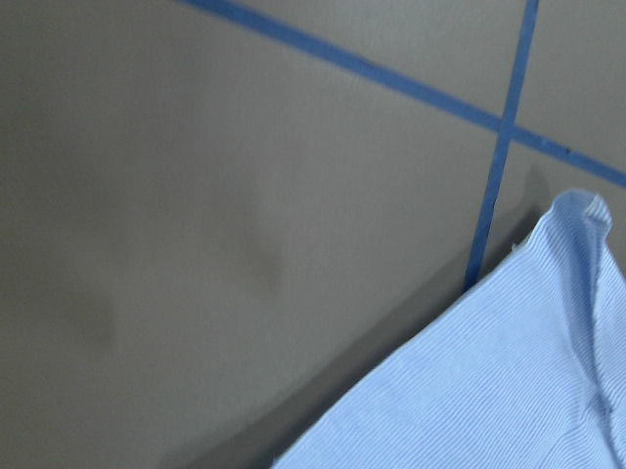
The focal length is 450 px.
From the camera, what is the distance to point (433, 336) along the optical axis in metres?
0.243

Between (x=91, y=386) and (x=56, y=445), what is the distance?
1.08 inches

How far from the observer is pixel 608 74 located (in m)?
0.296

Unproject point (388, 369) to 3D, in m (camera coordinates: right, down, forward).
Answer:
(0.039, 0.068, 0.233)

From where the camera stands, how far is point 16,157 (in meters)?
0.180

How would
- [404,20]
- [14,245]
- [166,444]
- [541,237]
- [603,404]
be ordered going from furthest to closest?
[603,404] > [541,237] > [404,20] > [166,444] > [14,245]

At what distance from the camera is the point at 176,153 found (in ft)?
0.666

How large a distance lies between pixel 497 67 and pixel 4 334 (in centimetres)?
28.0

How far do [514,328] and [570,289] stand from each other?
48 millimetres

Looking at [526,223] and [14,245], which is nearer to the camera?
[14,245]

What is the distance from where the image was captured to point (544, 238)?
26.6 cm

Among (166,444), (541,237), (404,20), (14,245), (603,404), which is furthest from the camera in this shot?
(603,404)

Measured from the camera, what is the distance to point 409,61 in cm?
24.1

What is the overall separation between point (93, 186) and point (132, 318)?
5.9cm

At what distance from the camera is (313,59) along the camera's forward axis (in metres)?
0.222

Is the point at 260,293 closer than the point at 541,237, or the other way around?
the point at 260,293

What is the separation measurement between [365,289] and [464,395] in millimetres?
84

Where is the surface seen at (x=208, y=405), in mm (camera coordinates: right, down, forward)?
(-49, 79, 212)

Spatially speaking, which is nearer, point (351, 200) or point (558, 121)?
point (351, 200)

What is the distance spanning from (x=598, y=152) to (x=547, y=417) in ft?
0.562

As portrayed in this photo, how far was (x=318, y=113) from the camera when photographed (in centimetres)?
22.5

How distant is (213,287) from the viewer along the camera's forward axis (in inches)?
8.28

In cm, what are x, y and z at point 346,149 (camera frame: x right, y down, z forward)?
(1.7, -4.4, 23.2)
